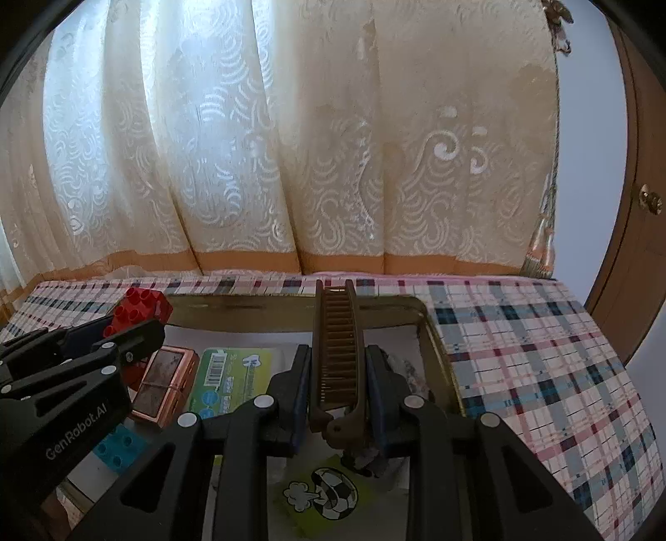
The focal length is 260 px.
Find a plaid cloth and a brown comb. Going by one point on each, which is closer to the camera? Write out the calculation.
Plaid cloth: pixel (530, 357), depth ≈ 18.6 cm
Brown comb: pixel (338, 350), depth ≈ 11.3 cm
Comparison: 11.3 < 18.6
Closer to the camera: brown comb
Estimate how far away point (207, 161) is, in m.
0.223
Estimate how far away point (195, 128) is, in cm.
19.9
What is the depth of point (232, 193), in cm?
24.8
